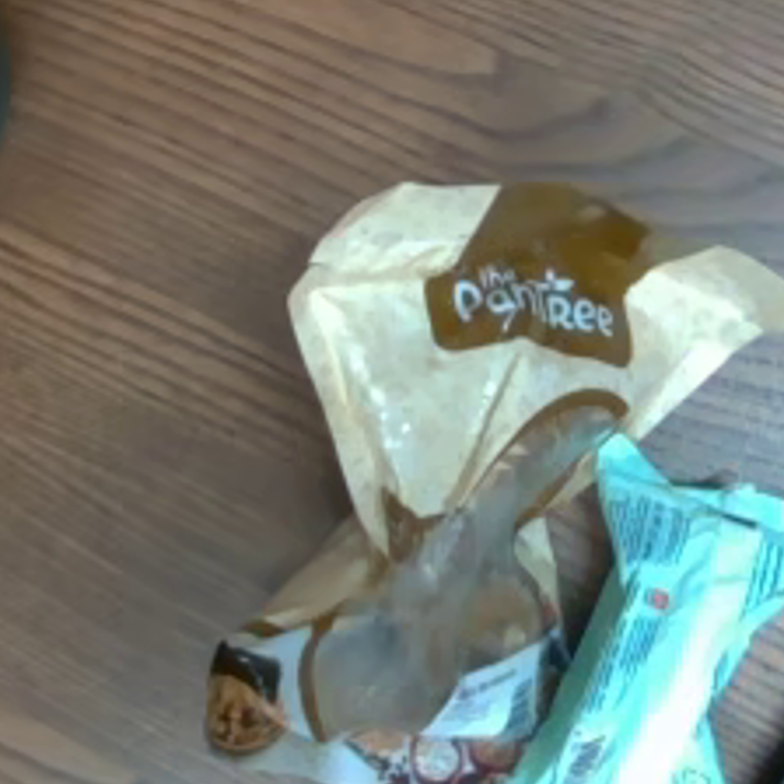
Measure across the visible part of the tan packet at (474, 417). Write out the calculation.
Physical span ≈ 18.6 cm
Edges: (244, 759), (614, 211)
Apparent span = √((614 - 244)² + (759 - 211)²) = 661 px
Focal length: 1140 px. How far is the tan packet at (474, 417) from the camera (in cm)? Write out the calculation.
Depth = focal length · physical span / apparent span = 1140 · 18.6 / 661 = 32.1 cm
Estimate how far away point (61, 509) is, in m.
0.412
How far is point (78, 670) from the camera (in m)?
0.413
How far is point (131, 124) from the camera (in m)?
0.404
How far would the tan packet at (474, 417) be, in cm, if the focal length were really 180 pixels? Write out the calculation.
Depth = focal length · physical span / apparent span = 180 · 18.6 / 661 = 5.1 cm
